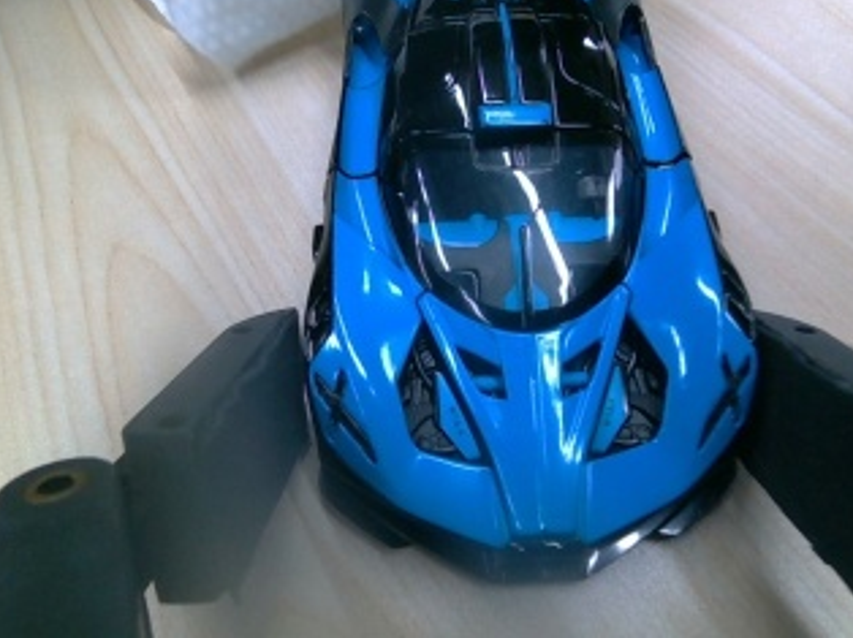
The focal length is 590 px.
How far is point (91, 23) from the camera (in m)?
0.165
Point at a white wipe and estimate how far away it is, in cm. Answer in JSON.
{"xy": [232, 20], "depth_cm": 14.9}
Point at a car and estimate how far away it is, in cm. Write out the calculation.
Pixel: (531, 373)
Edge pixels: (313, 283), (740, 283)
Span in pixels = 740 - 313 = 427 px
True span ≈ 5.9 cm
Depth = focal length · true span / span in pixels = 590 · 5.9 / 427 = 8.2 cm
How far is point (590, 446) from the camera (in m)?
0.074
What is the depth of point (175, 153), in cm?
14.0
